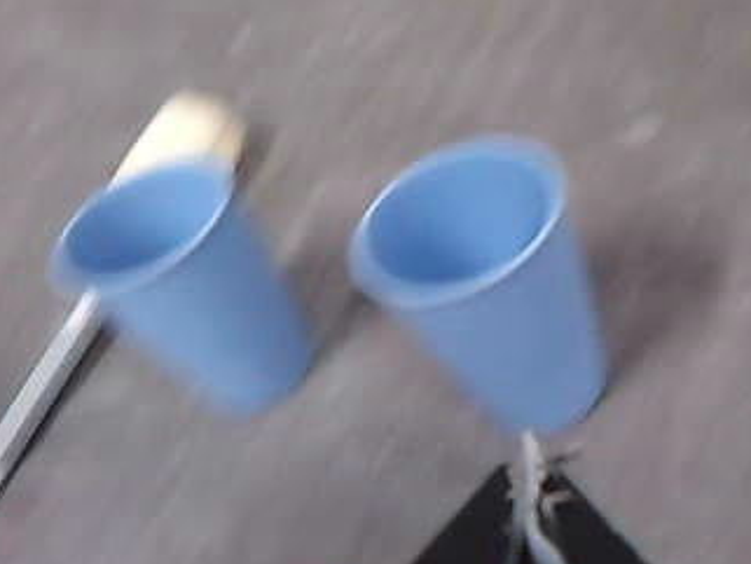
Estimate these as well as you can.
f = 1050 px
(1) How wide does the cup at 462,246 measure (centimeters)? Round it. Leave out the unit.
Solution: 7
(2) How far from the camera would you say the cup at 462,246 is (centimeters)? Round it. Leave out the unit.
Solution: 44
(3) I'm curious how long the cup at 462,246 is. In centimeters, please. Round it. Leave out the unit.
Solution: 11
